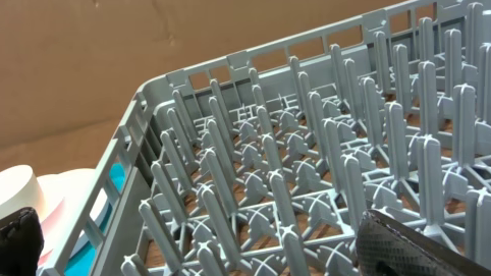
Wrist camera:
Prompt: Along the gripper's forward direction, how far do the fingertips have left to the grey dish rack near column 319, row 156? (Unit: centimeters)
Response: Roughly 23.3 cm.

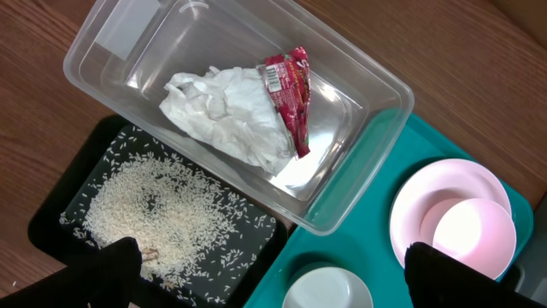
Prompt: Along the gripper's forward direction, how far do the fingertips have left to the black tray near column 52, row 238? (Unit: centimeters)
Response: Roughly 20.0 cm.

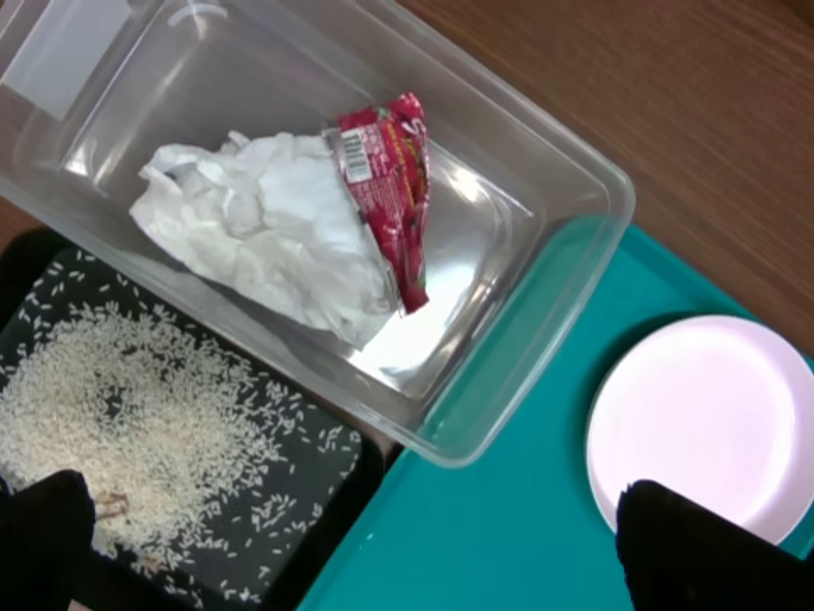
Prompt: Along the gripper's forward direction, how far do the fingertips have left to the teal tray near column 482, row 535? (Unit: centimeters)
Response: Roughly 21.6 cm.

